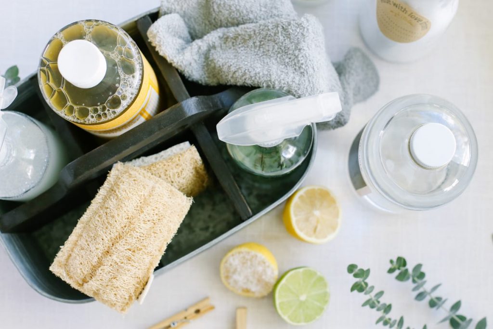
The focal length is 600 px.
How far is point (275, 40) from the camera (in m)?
0.557
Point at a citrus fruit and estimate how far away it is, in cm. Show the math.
Position in the image: (312, 215)
Endpoints: (294, 192), (331, 239)
Size in the image = √((331 − 294)² + (239 − 192)²) = 60 px
Real size ≈ 6.2 cm
Depth = focal length × real size / size in the image = 600 × 6.2 / 60 = 62.0 cm
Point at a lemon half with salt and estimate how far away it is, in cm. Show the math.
Position in the image: (249, 270)
Endpoints: (220, 265), (278, 275)
Size in the image = √((278 − 220)² + (275 − 265)²) = 59 px
Real size ≈ 6.1 cm
Depth = focal length × real size / size in the image = 600 × 6.1 / 59 = 62.0 cm
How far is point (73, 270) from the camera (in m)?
0.541
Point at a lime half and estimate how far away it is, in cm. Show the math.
Position in the image: (301, 295)
Endpoints: (286, 321), (316, 270)
Size in the image = √((316 − 286)² + (321 − 270)²) = 59 px
Real size ≈ 6.0 cm
Depth = focal length × real size / size in the image = 600 × 6.0 / 59 = 61.0 cm
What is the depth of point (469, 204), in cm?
65.3
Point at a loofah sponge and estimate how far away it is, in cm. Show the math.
Position in the image: (121, 235)
Endpoints: (84, 292), (159, 178)
Size in the image = √((159 − 84)² + (292 − 178)²) = 136 px
Real size ≈ 12.2 cm
Depth = focal length × real size / size in the image = 600 × 12.2 / 136 = 53.8 cm
